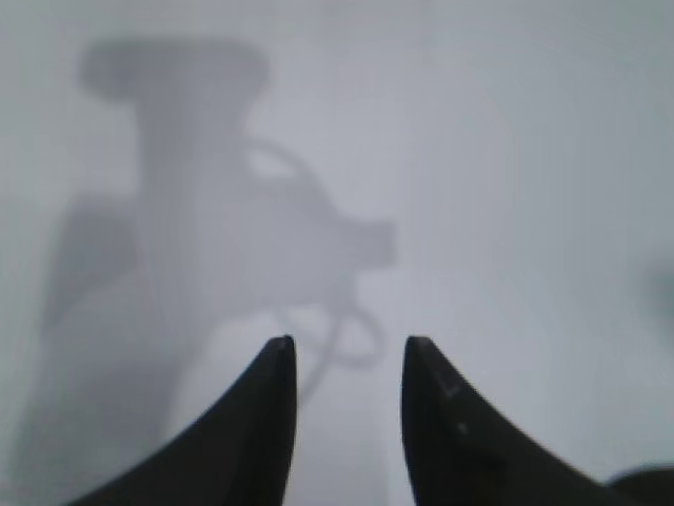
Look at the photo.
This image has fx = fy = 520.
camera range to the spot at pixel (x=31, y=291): 24 centimetres
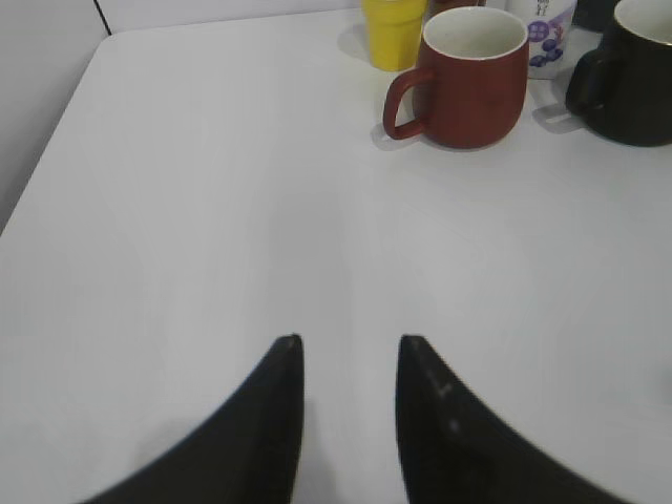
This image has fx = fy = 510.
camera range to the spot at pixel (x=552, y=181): 39 centimetres
